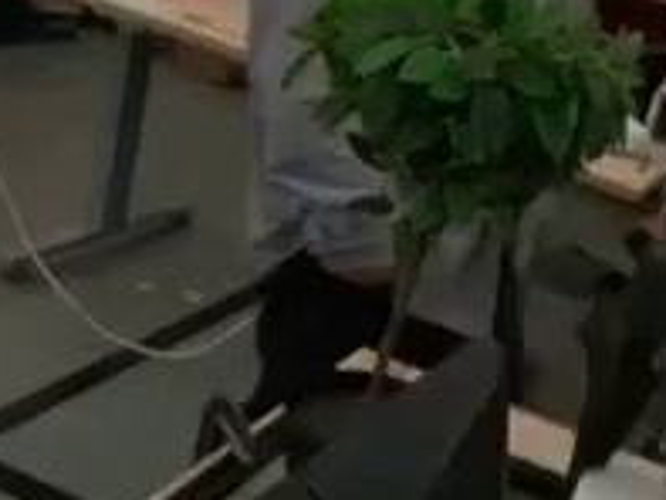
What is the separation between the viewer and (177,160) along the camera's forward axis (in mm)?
3802

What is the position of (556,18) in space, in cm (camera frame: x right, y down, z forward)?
(13.2, -13.8, 64.0)

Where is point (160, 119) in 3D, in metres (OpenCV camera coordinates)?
(-0.591, -0.468, 4.138)

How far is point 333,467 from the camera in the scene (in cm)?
7.9

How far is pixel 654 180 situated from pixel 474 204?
1658 mm

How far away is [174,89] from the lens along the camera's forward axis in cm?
451.4

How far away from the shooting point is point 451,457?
0.079m

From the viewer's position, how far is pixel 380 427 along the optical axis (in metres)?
0.086

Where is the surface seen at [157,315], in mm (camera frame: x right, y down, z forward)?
(-402, 156, 2790)

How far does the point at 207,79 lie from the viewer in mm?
4653

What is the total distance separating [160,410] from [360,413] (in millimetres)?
1672

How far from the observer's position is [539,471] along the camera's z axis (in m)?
0.919

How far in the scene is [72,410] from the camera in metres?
2.370

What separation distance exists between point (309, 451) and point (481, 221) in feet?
0.708

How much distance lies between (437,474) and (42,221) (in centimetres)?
320.0

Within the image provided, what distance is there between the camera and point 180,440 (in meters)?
2.329
